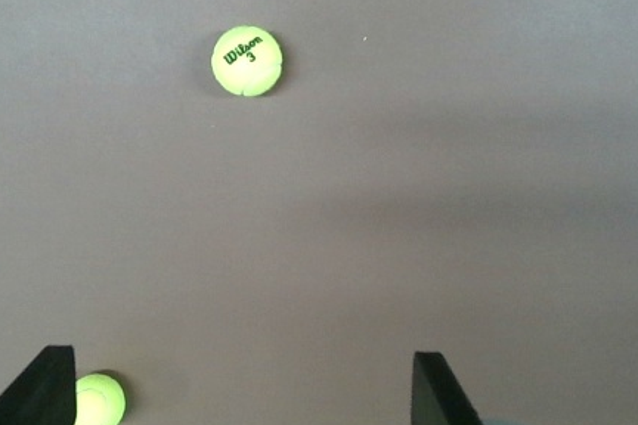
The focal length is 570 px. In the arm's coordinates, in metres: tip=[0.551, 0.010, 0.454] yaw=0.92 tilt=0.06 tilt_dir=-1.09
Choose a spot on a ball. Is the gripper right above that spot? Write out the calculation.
Ball: pixel (248, 56)
Spot straight below the gripper: (282, 163)
Offset right in the picture ≈ -0.028 m
Offset up in the picture ≈ 0.112 m
Picture right, in the arm's axes = (cos(yaw), sin(yaw)) = (cos(0.92), sin(0.92)) = (0.606, 0.796)
Picture up, in the arm's axes = (-sin(yaw), cos(yaw)) = (-0.796, 0.606)
Move = offset right · picture right + offset up · picture up = -0.028 · (0.606, 0.796) + 0.112 · (-0.796, 0.606) = (-0.106, 0.046) m
Goal = tip + move = (0.551, 0.010) + (-0.106, 0.046) = (0.445, 0.056) m
Length of the move = √((-0.106)² + 0.046²) = 0.116 m
Lined up (within 0.02 m)? 0.116 ≥ 0.02, so no
